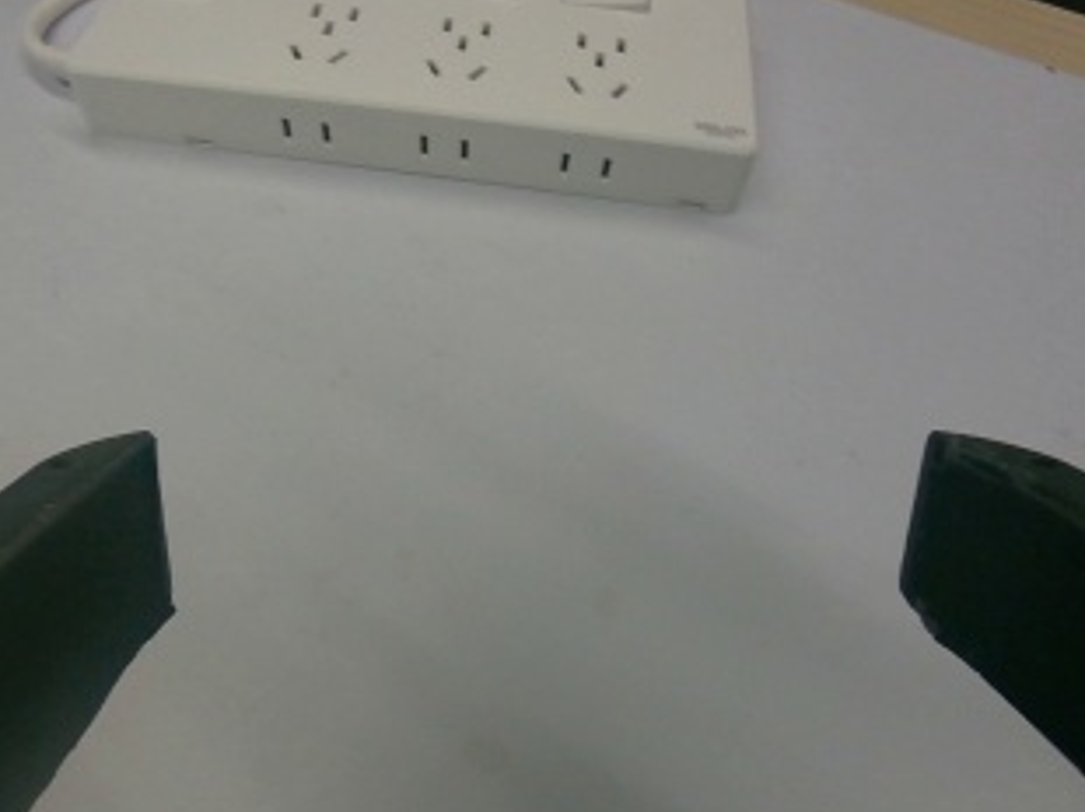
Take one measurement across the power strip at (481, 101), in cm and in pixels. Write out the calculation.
True size ≈ 21.2 cm
Edges: (78, 101), (754, 101)
Size in the image = 754 − 78 = 676 px
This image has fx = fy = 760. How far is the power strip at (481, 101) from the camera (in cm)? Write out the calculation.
Distance = focal length × true size ÷ size in the image = 760 × 21.2 ÷ 676 = 23.8 cm
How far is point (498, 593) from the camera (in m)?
0.174
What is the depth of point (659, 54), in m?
0.244
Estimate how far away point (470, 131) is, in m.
0.229
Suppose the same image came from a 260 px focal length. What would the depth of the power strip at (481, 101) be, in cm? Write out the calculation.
Distance = focal length × true size ÷ size in the image = 260 × 21.2 ÷ 676 = 8.2 cm
